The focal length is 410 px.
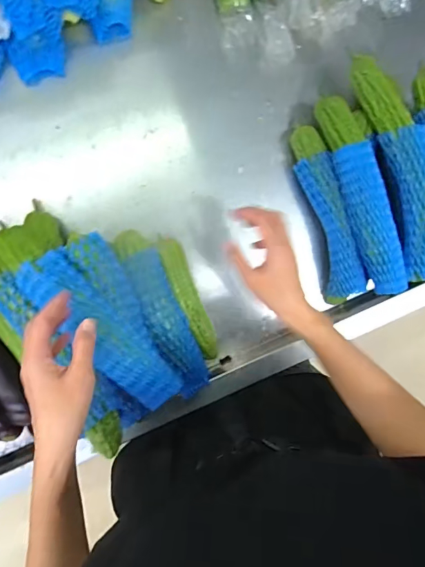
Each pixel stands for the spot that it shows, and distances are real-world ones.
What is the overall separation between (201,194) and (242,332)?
0.246 metres

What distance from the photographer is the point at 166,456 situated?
0.504 m

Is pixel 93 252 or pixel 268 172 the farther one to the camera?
pixel 268 172

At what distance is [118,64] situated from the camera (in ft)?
2.232

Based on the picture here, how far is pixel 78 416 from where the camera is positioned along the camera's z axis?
1.185 ft

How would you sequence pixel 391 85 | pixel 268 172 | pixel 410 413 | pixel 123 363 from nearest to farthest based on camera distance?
1. pixel 410 413
2. pixel 123 363
3. pixel 391 85
4. pixel 268 172

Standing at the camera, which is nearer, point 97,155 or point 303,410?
point 303,410

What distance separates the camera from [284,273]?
44.8cm

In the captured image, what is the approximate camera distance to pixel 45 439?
1.152 feet

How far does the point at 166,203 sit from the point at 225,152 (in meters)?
0.131

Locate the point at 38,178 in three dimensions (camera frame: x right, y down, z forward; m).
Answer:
(-0.273, -0.164, 0.644)

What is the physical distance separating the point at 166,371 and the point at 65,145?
397mm

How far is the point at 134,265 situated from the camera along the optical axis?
56.2 cm

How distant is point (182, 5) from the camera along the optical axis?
0.659 metres

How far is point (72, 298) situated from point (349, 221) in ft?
1.394

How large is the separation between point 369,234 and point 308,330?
0.253 m

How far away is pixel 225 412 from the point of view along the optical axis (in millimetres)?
530

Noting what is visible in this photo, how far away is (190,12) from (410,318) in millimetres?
1283

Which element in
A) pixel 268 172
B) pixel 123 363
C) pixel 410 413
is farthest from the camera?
pixel 268 172

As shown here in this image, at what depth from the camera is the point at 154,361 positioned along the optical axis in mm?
501

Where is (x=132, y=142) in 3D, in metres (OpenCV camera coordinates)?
(-0.130, -0.228, 0.660)

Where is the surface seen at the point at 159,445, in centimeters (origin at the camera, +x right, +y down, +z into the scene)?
(-7.1, 21.9, 55.2)

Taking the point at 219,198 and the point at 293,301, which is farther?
the point at 219,198
